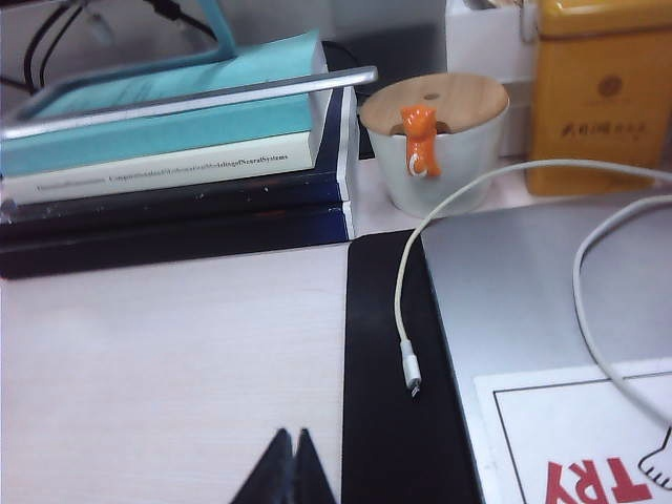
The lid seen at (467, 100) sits 12 in from the gripper's fingertips.
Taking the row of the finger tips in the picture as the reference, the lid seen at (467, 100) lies above it.
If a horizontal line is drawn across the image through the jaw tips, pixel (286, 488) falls below it.
